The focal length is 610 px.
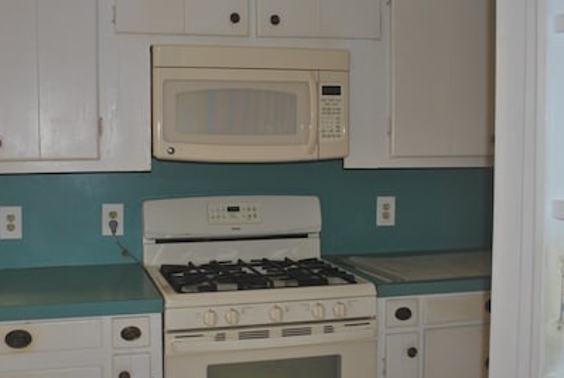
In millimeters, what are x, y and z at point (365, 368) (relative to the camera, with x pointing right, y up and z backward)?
(292, -638, -2216)

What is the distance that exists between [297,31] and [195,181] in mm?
744

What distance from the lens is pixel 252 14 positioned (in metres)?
2.30

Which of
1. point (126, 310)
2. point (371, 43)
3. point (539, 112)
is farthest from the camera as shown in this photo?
point (371, 43)

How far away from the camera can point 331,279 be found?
2.27 meters

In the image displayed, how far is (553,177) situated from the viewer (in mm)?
836

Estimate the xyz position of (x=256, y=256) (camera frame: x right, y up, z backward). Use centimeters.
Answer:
(-11, -29, -257)

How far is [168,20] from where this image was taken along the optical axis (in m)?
2.20

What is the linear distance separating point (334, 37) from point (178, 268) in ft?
3.55

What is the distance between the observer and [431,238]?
295 cm

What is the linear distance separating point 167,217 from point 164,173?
0.19 meters

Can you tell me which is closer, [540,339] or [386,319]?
[540,339]

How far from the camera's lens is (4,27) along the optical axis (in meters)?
2.04

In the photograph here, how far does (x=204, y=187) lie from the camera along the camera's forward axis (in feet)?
8.47

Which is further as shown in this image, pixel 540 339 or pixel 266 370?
pixel 266 370

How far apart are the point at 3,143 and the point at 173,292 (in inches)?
31.4

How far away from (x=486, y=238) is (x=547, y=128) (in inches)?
90.2

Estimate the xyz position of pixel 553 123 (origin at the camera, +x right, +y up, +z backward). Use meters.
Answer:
(0.35, 0.08, -0.83)

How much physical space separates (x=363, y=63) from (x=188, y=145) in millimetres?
785

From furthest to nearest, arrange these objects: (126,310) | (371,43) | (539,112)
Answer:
(371,43), (126,310), (539,112)

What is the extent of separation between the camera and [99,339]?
75.8 inches

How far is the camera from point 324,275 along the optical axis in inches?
90.9

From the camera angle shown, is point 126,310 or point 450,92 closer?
point 126,310
